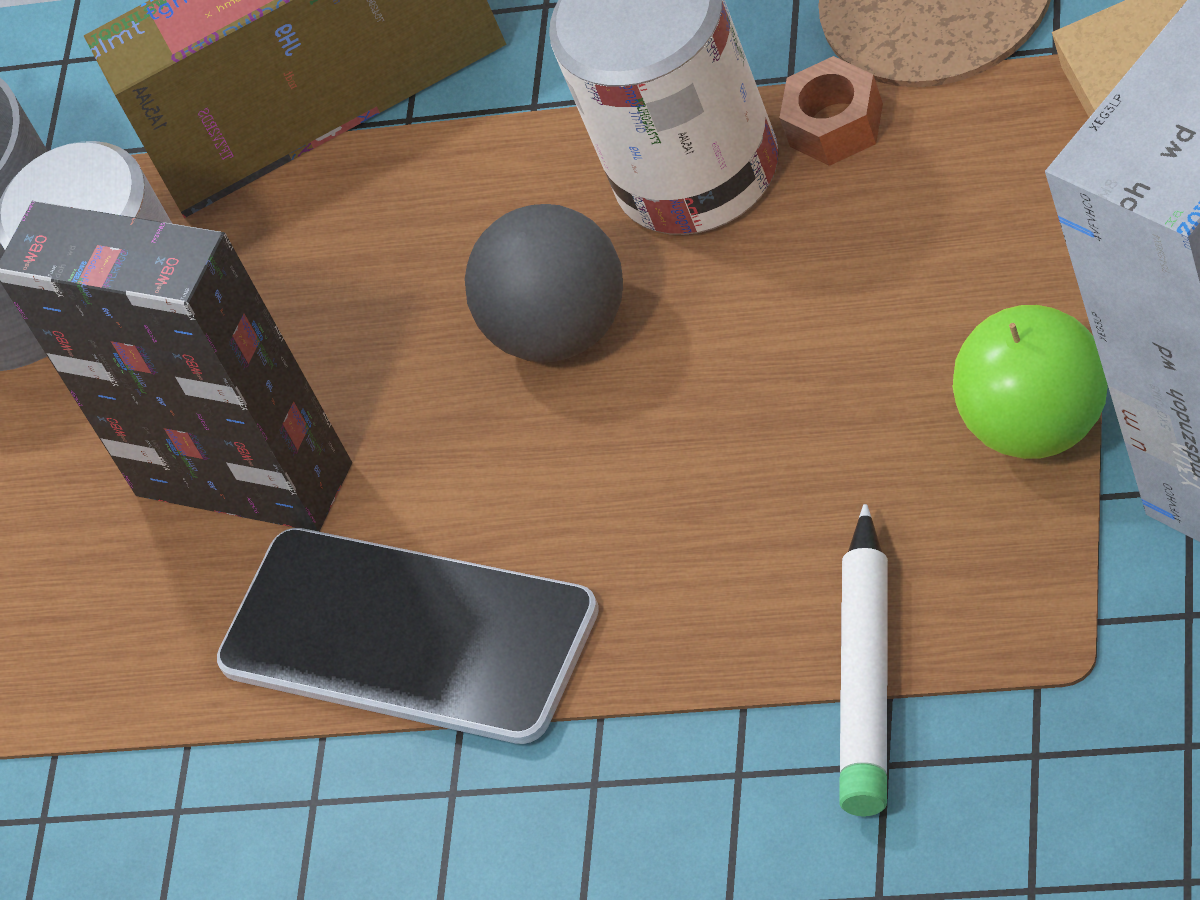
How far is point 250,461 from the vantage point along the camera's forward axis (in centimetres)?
173.6

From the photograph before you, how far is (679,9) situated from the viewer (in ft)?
5.687

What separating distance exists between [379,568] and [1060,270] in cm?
30.8

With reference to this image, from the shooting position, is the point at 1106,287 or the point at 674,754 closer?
the point at 1106,287

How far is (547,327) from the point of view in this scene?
174.3 cm

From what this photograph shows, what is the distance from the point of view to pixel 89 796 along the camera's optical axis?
1.726 m

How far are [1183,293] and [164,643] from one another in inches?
19.30

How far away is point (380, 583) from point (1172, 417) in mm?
350

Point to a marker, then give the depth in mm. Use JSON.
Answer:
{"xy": [864, 673], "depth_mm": 1635}

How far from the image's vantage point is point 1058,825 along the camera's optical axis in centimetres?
159.7

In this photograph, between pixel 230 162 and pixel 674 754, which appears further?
pixel 230 162

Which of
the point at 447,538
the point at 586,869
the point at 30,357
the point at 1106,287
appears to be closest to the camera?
the point at 1106,287

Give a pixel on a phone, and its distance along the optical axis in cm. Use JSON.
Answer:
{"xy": [409, 634], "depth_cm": 171.6}

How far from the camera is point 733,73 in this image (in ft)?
5.749

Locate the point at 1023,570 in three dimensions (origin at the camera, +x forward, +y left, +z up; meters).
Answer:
(1.664, -0.168, -0.048)

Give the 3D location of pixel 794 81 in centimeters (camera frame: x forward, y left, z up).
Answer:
(181.4, -8.4, 15.9)

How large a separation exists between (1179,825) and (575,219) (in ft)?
1.219

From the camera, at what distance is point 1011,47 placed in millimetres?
1814

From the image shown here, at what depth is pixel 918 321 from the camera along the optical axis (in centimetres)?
174.8
